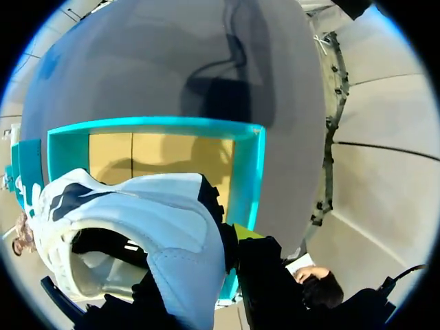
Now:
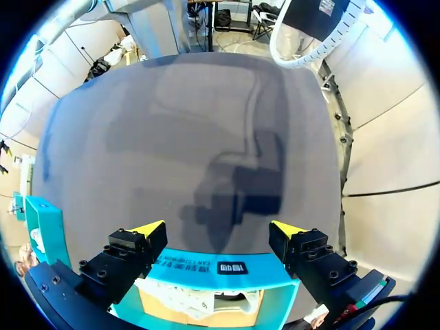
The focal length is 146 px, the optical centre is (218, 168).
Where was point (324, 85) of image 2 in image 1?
[324, 39]
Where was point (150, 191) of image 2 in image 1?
[115, 75]
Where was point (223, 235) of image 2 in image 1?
[177, 104]
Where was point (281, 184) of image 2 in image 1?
[247, 60]
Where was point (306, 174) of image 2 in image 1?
[278, 59]
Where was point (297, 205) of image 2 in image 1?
[268, 84]
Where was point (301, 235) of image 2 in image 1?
on the gripper
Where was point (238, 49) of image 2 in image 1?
out of view
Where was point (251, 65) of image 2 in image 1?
out of view
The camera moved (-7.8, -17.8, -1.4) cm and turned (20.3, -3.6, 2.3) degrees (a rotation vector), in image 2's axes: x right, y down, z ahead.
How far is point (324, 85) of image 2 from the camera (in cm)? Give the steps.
Match in image 1: (324, 39)
Lens distortion: too large to triangulate
Depth: about 126.4 cm
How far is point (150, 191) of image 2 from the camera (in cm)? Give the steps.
Match in image 1: (115, 75)
Lens distortion: too large to triangulate
Depth: about 32.5 cm
